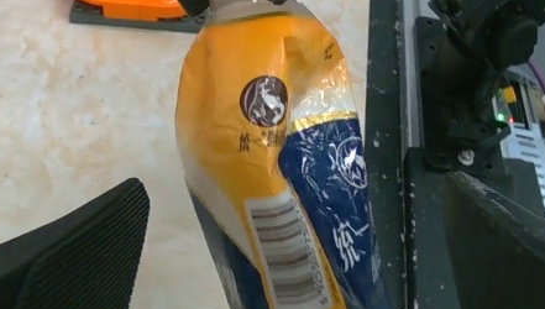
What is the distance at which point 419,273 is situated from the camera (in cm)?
38.7

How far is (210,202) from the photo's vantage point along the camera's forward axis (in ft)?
0.477

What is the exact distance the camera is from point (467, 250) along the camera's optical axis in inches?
5.06

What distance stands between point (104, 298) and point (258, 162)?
0.047 m

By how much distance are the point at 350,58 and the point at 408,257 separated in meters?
0.207

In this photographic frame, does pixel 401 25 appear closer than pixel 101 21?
No

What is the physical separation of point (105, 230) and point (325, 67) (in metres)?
0.075

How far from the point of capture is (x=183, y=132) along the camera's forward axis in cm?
14.8

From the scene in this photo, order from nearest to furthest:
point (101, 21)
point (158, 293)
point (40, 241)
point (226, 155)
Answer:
1. point (40, 241)
2. point (226, 155)
3. point (158, 293)
4. point (101, 21)

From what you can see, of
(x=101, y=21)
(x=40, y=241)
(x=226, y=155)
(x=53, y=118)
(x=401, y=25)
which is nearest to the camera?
(x=40, y=241)

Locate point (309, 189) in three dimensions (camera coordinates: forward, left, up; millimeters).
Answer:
(140, -10, -9)

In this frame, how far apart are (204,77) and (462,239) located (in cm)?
7.8

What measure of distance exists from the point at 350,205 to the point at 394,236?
11.25 inches

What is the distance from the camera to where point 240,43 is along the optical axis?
140mm

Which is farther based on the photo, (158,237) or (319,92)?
(158,237)

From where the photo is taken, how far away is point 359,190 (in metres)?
0.150

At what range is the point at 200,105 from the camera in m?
0.143

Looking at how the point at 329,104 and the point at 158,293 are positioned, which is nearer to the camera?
the point at 329,104

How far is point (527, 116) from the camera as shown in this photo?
49.6 cm

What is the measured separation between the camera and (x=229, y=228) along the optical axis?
0.144 m

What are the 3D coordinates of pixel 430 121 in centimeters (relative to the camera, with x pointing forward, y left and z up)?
(46.3, -13.9, 2.9)

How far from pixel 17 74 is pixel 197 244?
0.216 meters

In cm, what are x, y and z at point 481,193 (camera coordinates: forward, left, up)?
(12.9, -5.1, -0.9)
